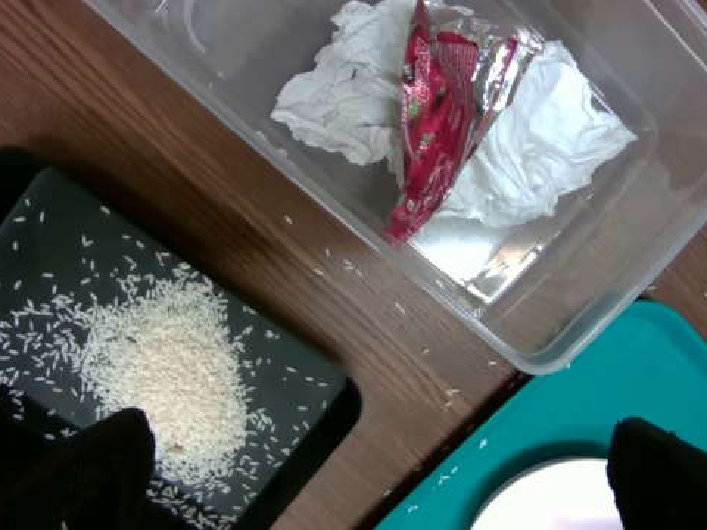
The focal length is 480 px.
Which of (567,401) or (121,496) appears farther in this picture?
(567,401)

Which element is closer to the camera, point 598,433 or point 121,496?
point 121,496

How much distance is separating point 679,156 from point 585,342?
0.146 m

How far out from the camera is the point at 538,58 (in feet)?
0.919

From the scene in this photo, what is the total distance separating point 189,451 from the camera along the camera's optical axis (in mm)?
351

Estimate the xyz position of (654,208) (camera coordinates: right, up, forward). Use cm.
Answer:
(19.8, 3.7, 30.1)

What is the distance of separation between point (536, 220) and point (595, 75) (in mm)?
101

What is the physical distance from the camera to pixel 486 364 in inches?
13.77

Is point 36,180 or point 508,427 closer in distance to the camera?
point 36,180

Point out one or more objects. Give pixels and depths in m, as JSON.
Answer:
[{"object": "rice", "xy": [162, 367], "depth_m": 0.340}, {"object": "black tray", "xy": [302, 390], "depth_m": 0.346}, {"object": "napkin", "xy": [544, 162], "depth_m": 0.302}]

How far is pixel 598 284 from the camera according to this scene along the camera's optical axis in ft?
1.109

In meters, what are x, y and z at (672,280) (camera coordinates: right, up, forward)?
(0.240, -0.012, 0.343)

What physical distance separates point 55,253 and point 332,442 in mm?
227

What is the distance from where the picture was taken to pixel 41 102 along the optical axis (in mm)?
315

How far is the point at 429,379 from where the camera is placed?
350 millimetres

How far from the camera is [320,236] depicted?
1.088 feet

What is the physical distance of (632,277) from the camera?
0.779 feet

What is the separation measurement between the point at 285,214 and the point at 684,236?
23.5cm
